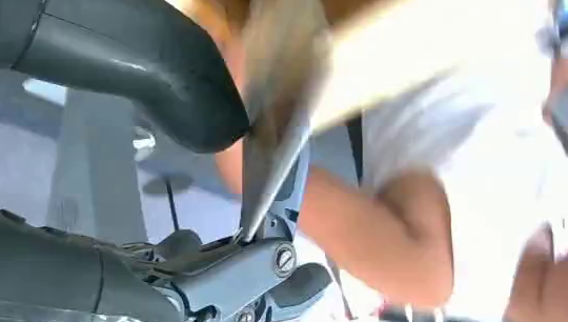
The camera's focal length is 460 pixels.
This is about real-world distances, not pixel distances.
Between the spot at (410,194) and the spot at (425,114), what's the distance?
13.0 cm
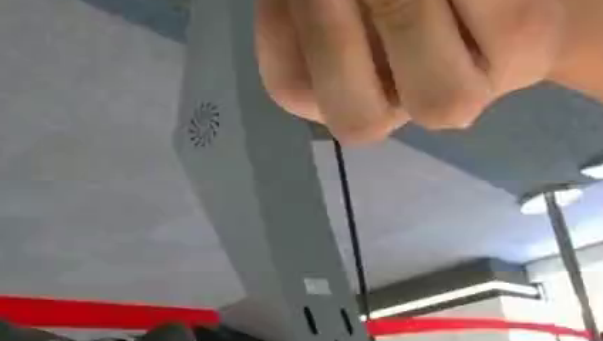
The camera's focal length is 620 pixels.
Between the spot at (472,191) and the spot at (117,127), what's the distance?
206.6 cm
